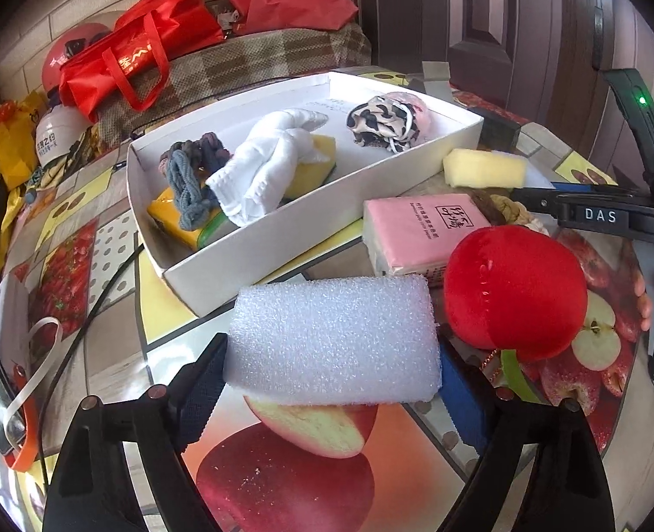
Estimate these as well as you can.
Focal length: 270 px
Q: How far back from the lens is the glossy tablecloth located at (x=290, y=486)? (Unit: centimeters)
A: roughly 8.2 cm
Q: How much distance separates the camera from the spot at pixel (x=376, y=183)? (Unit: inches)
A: roughly 6.0 in
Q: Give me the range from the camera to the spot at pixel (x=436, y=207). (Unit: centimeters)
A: roughly 13.8 cm
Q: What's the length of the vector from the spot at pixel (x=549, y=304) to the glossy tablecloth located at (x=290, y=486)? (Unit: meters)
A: roughly 0.119 m
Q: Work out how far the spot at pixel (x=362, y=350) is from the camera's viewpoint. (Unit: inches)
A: roughly 3.8 in
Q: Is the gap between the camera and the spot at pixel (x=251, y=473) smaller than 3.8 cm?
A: no
